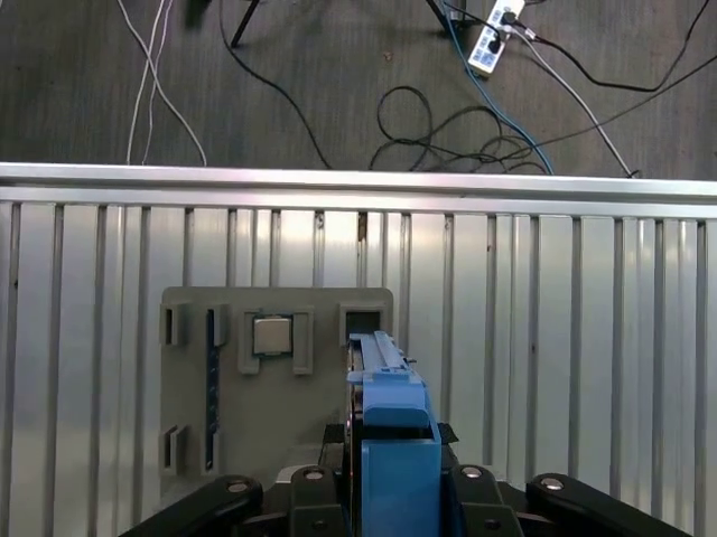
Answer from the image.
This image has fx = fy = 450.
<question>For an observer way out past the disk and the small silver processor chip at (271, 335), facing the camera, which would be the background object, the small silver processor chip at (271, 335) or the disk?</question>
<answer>the disk</answer>
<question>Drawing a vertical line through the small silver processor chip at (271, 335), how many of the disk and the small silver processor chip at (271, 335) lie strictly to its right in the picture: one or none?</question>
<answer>one</answer>
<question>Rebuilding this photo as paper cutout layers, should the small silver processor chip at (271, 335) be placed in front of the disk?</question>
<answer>no</answer>
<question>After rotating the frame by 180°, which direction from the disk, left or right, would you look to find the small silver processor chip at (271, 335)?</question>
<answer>right</answer>
